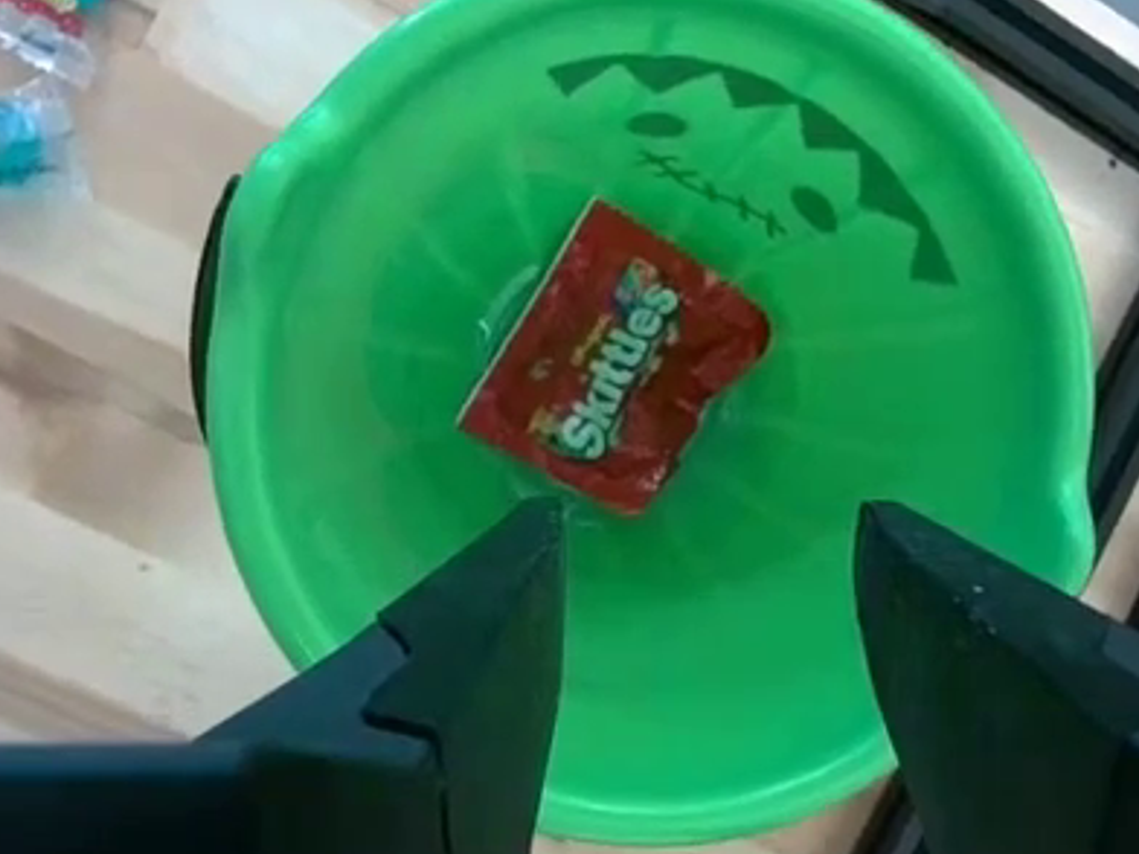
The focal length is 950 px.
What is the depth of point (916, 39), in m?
0.183
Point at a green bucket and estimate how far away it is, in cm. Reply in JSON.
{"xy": [666, 79], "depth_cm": 21.0}
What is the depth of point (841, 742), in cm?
18.8
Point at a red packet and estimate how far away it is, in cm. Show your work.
Location: (634, 341)
Edges: (553, 474), (690, 255)
Size in the image = sqrt((690 - 553)^2 + (474 - 255)^2) = 258 px
Real size ≈ 8.0 cm
Depth = focal length * real size / size in the image = 950 * 8.0 / 258 = 29.5 cm
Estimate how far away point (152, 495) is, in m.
0.286
